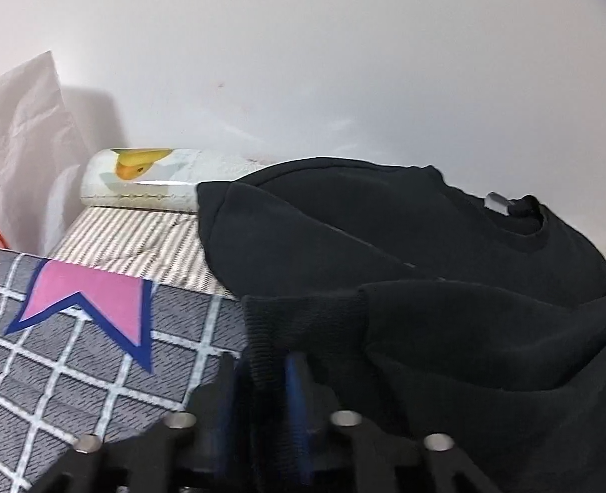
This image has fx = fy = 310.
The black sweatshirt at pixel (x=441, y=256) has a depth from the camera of 21.9 cm.
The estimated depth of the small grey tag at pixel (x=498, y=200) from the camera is 29.0 cm.
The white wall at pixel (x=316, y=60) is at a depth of 26.6 cm.
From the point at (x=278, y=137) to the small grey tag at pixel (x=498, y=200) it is 25.2 cm.
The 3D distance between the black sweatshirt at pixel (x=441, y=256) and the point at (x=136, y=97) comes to 34.7 cm.
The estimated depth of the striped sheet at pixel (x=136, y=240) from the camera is 22.8 cm.
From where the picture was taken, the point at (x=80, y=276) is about 17.4 cm away.
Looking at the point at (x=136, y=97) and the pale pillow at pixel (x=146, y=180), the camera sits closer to the pale pillow at pixel (x=146, y=180).
